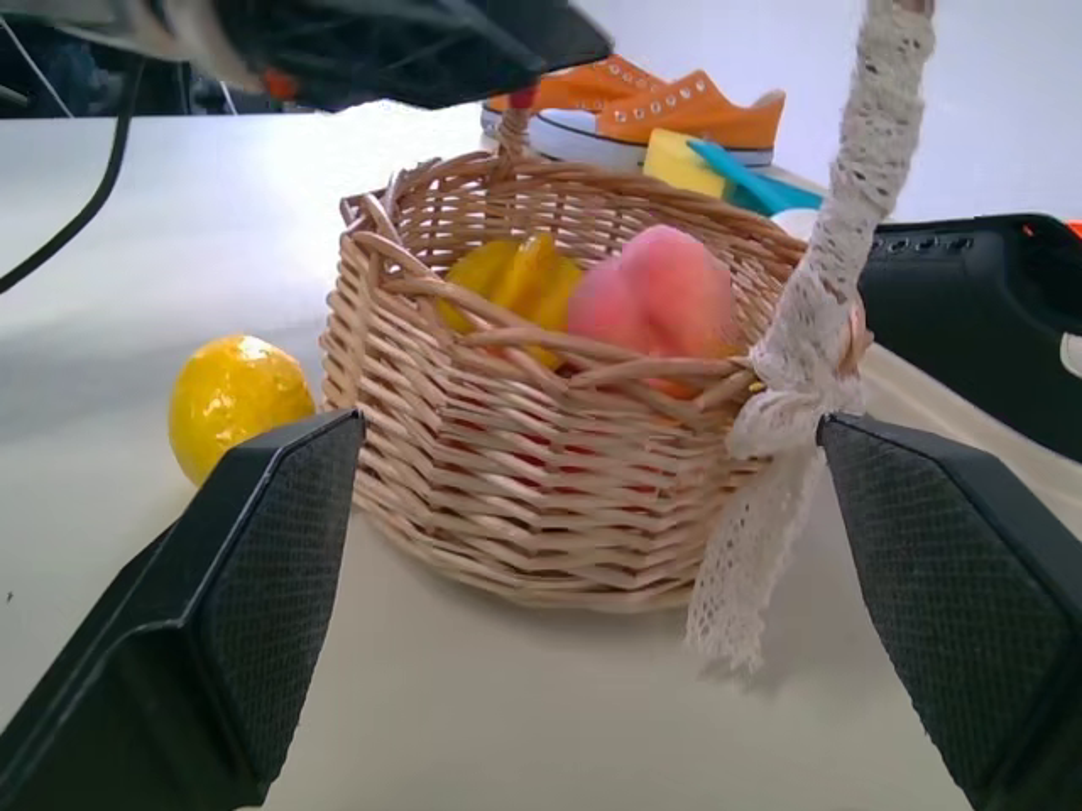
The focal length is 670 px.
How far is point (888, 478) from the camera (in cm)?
8.3
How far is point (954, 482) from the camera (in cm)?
7.0
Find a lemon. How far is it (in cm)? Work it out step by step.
Location: (239, 389)
Endpoints: (170, 435), (291, 358)
Size in pixels = √((291 − 170)² + (435 − 358)²) = 143 px
Physical size ≈ 5.1 cm
Distance from the camera = focal length × physical size ÷ size in pixels = 670 × 5.1 ÷ 143 = 23.9 cm
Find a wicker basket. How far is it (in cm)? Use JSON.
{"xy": [550, 489], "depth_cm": 19.7}
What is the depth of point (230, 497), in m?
0.067
